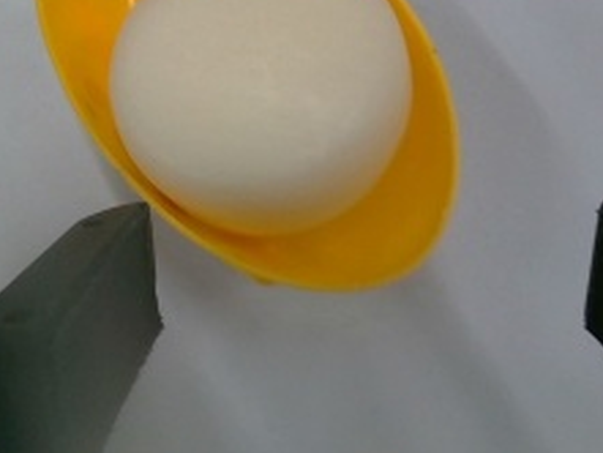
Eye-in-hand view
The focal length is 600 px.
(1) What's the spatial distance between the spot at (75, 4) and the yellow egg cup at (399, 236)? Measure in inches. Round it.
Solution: They're about 4 inches apart.
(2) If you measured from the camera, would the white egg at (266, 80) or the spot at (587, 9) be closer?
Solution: The white egg at (266, 80) is nearer.
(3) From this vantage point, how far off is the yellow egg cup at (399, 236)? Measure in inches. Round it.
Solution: Approximately 5 inches.
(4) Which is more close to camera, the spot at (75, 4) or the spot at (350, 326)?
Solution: The spot at (75, 4) is closest.
